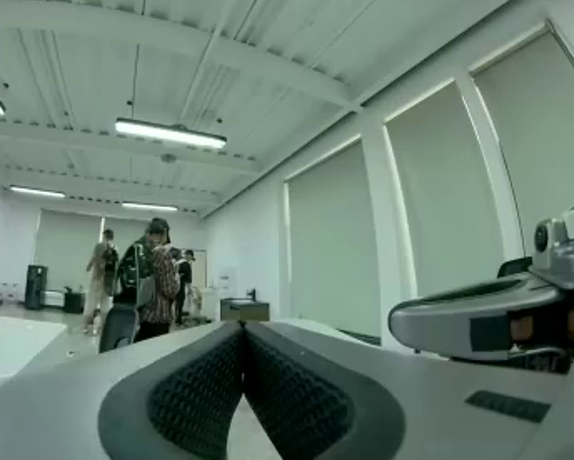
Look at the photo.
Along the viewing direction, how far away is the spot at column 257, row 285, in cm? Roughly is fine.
407 cm

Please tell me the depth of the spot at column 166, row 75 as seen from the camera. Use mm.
1891 mm

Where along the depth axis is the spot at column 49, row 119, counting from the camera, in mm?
2069 mm

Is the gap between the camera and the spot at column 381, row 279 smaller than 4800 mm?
yep

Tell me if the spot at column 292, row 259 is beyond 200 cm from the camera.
yep

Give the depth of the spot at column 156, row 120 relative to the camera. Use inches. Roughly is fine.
100 in

